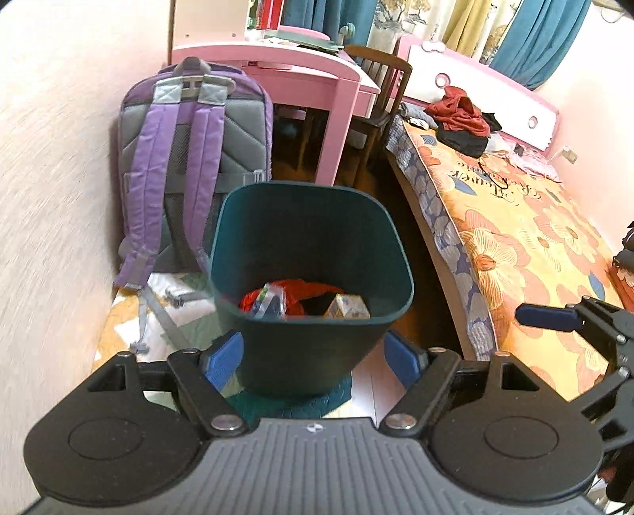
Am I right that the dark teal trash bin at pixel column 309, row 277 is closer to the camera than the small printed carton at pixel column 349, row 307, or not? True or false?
false
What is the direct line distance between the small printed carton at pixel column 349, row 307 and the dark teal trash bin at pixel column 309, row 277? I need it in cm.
Around 13 centimetres.
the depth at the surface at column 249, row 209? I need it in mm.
Roughly 411 millimetres.
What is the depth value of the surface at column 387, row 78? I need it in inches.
Looks like 56 inches.
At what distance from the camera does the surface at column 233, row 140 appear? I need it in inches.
Depth: 18 inches.
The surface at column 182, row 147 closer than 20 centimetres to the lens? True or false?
false
